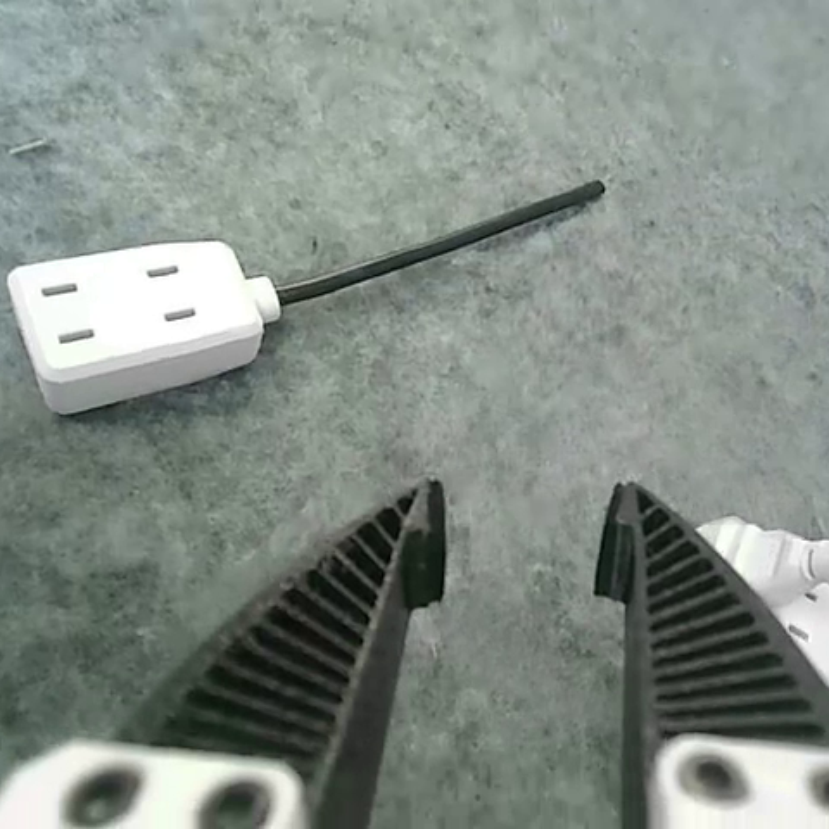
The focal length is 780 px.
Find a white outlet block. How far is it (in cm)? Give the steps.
Position in the image: (139, 318)
Edges: (25, 345), (270, 284)
Size in pixels = √((270 - 25)² + (345 - 284)²) = 252 px
Real size ≈ 5.8 cm
Depth = focal length · real size / size in pixels = 780 · 5.8 / 252 = 18.0 cm
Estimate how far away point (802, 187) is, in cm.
34.4
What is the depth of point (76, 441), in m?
0.18
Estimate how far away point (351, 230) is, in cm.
23.9
